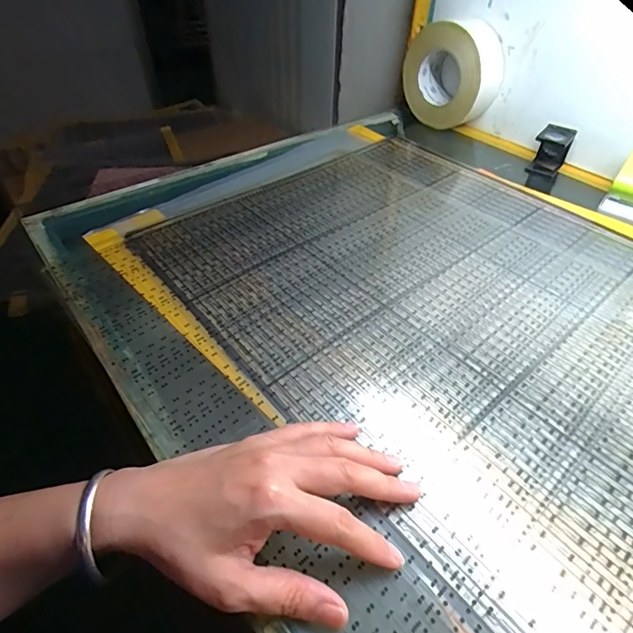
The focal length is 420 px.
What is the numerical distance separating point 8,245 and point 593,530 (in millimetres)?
954

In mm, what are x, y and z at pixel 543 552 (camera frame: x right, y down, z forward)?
(128, 133, 238)

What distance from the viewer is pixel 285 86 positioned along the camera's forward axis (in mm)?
1195

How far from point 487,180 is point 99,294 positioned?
1.613 ft

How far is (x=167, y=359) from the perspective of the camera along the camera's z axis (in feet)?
1.11

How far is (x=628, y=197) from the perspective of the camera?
19.84 inches

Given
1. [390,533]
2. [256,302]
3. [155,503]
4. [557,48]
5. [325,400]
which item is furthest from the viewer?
[557,48]

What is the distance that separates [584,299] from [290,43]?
1.04m

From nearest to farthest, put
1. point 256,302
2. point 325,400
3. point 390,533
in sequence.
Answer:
1. point 390,533
2. point 325,400
3. point 256,302

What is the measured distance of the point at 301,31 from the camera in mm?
1056

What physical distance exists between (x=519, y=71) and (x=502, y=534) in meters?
0.62

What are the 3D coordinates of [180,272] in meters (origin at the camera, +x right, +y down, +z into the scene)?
(-0.134, -0.044, 0.415)

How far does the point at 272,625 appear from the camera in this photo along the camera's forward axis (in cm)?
22.0

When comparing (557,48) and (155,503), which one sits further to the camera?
(557,48)

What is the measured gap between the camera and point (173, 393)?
31.6 cm

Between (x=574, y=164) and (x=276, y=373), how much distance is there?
1.823ft

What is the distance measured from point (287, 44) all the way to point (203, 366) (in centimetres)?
108.9

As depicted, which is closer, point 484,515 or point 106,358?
point 484,515

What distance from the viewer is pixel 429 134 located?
759 millimetres

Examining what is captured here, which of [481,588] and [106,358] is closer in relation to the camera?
[481,588]

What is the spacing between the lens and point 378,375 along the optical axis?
0.33m

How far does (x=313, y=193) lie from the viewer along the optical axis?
53.3 centimetres

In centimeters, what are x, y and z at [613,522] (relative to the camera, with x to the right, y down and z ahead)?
(17.7, 12.3, 25.1)
